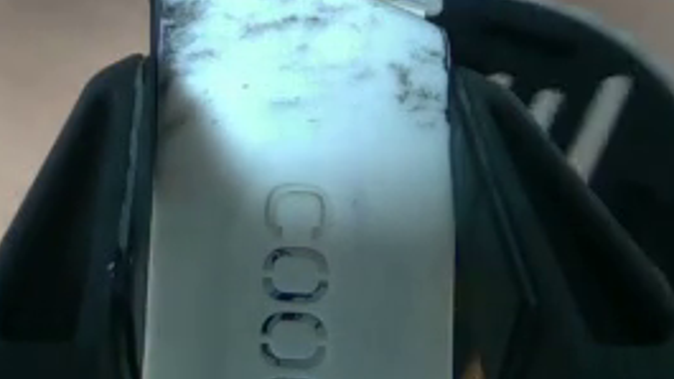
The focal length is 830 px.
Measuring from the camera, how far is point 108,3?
1.842ft

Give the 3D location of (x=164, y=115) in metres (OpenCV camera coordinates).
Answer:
(-0.026, -0.011, 0.123)

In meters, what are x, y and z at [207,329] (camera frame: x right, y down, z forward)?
(-0.019, 0.020, 0.121)

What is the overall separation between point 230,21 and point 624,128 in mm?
146

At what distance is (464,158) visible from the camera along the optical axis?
4.80 inches

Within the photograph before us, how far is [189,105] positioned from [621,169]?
5.76 inches

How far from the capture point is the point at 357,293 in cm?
12.5

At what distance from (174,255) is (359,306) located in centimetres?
2.8

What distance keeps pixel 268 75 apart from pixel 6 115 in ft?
1.508

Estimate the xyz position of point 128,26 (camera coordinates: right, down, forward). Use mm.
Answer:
(-140, -109, 544)

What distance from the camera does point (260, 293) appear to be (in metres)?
0.123

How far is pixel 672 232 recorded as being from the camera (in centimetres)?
22.3

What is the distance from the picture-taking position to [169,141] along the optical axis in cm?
12.2

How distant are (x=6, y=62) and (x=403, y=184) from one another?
499mm

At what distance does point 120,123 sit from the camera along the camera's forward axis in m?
0.112

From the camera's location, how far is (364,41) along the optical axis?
127 millimetres

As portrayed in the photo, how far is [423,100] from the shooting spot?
0.421ft
